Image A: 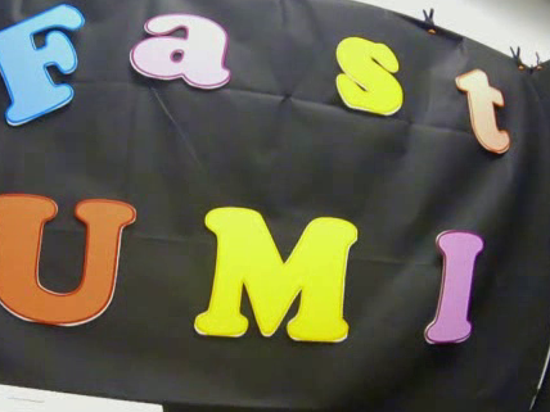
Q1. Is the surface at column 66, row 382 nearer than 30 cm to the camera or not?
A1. nope

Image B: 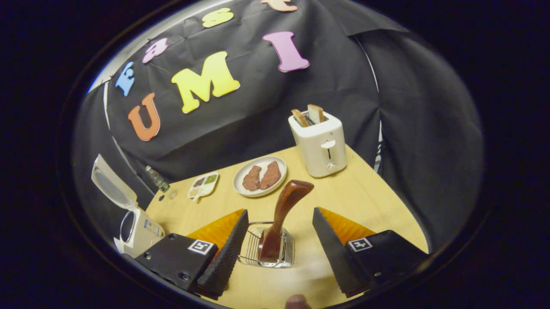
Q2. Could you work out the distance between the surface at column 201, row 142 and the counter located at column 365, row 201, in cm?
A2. Looks like 77.6 cm.

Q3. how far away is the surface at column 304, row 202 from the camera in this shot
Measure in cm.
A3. That's 32.5 cm.

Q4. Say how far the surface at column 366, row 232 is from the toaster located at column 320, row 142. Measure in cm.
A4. Around 26.5 cm, point to point.

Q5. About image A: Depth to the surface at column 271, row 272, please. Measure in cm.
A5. It's 84.0 cm away.

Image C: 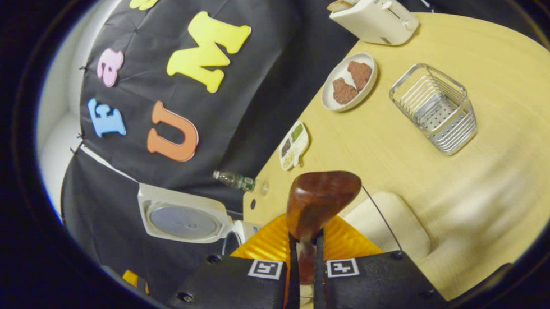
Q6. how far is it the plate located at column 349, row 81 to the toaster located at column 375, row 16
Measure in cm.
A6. Around 24.1 cm.

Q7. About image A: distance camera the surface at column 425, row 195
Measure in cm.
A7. The camera is 92.2 cm from the surface at column 425, row 195.

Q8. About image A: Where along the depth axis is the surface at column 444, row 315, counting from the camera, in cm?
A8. It's about 87.2 cm away.

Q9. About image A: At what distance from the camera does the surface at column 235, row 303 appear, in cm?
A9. I'd say 81.0 cm.

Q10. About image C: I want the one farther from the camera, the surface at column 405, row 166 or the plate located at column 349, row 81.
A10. Probably the plate located at column 349, row 81.

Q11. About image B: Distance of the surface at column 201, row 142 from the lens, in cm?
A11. 68.0 cm, roughly.

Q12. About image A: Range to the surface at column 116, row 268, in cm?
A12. Approximately 76.0 cm.

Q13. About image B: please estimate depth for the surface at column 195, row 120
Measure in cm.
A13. 62.8 cm from the camera.

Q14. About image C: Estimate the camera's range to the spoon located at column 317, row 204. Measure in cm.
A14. Maybe 7.6 cm.

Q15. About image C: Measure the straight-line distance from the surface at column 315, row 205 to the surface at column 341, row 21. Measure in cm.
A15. approx 52.0 cm

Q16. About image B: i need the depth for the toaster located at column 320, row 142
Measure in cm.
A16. Approximately 31.3 cm.

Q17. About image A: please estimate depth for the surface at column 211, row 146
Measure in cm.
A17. Its depth is about 86.1 cm.

